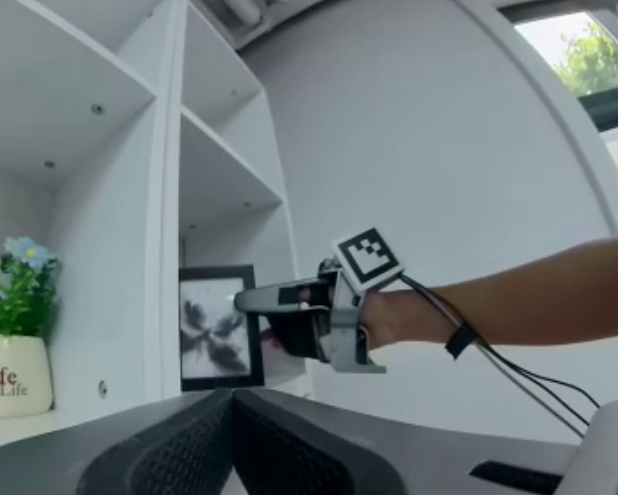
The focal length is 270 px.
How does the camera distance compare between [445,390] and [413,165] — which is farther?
[413,165]

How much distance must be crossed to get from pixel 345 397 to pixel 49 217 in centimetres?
76.0

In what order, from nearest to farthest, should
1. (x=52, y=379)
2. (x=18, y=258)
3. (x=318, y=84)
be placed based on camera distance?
(x=18, y=258) < (x=52, y=379) < (x=318, y=84)

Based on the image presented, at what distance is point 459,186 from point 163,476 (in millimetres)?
834

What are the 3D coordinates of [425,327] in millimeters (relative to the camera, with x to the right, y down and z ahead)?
(141, 92, 319)

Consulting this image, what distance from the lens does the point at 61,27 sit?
119 mm

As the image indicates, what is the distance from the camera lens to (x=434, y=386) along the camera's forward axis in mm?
617

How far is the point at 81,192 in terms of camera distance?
238 mm

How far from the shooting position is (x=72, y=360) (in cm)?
17.2

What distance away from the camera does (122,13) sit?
0.315 m

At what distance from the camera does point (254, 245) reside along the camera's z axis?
1.570 ft

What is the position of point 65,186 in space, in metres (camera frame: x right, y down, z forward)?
(-0.323, -0.090, 0.264)

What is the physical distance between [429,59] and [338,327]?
3.253ft

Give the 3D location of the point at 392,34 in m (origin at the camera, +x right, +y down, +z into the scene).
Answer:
(0.366, -0.801, 0.920)

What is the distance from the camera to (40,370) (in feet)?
0.517

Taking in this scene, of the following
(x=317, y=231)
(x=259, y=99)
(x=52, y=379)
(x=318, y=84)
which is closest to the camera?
(x=52, y=379)

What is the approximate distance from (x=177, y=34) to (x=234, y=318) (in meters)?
0.390

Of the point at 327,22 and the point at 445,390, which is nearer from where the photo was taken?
the point at 445,390

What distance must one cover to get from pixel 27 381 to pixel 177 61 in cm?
39.1

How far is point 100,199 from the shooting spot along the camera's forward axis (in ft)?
0.705

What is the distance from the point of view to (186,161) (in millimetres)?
322

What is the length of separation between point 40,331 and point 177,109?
27.9cm

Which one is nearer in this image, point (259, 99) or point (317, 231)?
point (259, 99)
